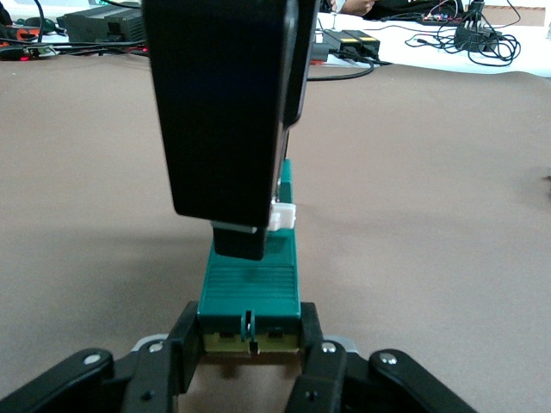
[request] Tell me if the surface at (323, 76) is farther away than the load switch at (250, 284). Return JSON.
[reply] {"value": true}
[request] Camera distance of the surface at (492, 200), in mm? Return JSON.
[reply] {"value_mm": 260}
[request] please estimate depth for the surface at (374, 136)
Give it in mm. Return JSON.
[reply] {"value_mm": 348}
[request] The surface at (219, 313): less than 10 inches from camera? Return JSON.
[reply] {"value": true}
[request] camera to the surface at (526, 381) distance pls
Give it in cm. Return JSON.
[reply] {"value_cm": 14.6}
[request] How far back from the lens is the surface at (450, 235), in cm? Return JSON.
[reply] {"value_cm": 22.4}
